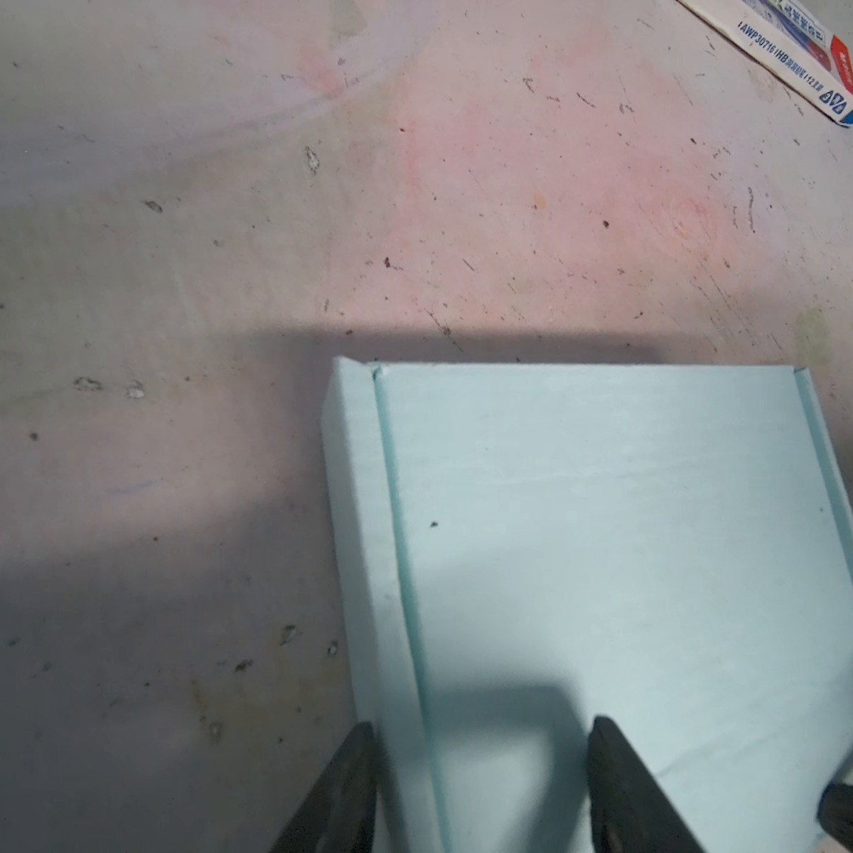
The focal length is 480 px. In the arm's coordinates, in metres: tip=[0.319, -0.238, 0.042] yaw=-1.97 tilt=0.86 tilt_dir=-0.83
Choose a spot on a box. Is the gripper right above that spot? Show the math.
Box: at (775, 30)
Spot straight below the gripper: (475, 743)
Offset right in the image ≈ 0.206 m
Offset up in the image ≈ 0.339 m
Image right, in the arm's axes = (cos(yaw), sin(yaw)) = (cos(-1.97), sin(-1.97)) = (-0.389, -0.921)
Image up, in the arm's axes = (-sin(yaw), cos(yaw)) = (0.921, -0.389)
Move = offset right · image right + offset up · image up = 0.206 · (-0.389, -0.921) + 0.339 · (0.921, -0.389) = (0.232, -0.322) m
New position = tip + move = (0.319, -0.238) + (0.232, -0.322) = (0.551, -0.560) m
Distance to move = √(0.232² + (-0.322)²) = 0.397 m
Lined up (within 0.02 m)? 0.397 ≥ 0.02, so no
